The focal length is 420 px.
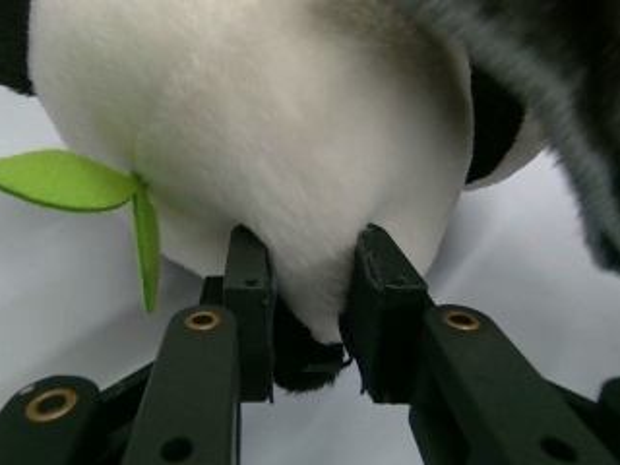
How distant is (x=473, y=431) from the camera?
0.05m

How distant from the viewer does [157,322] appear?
0.469 feet

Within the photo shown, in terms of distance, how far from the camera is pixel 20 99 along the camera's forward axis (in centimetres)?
16.4

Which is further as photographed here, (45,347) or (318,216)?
(45,347)

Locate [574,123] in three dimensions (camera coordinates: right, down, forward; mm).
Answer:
(55, -23, 94)

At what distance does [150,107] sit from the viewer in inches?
3.30

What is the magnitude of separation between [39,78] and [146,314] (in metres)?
0.08

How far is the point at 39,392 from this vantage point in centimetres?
5.6

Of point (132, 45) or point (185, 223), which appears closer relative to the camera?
point (132, 45)

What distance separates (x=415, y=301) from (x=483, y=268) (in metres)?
0.19

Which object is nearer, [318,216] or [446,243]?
[318,216]

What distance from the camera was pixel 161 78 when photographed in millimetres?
81

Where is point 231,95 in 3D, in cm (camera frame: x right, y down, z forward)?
(-1.5, -2.7, 8.1)

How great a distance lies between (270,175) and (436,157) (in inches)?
1.72

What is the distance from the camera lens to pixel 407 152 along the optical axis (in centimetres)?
9.8

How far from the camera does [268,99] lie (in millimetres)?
82

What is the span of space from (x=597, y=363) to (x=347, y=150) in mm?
233

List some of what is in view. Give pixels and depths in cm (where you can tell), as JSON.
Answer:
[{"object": "green felt leaf", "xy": [66, 185]}, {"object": "belly", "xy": [285, 146], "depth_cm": 8.4}]
